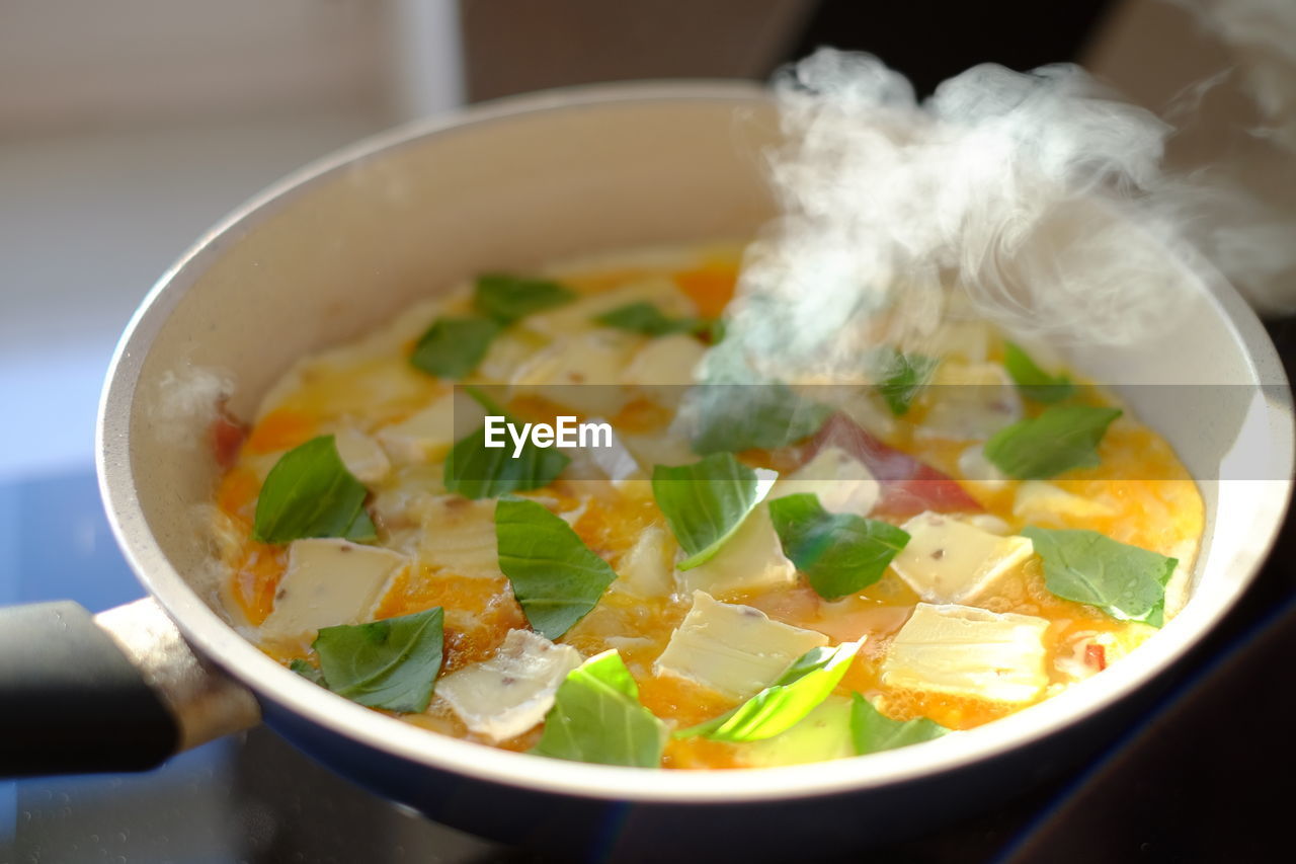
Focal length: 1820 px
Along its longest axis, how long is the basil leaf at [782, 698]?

around 4.4 centimetres

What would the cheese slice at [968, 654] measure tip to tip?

around 3.6 centimetres

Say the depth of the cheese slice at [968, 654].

around 41.8 centimetres

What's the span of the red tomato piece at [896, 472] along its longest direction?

around 4.7 centimetres

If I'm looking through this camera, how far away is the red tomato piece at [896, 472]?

around 47.6 centimetres

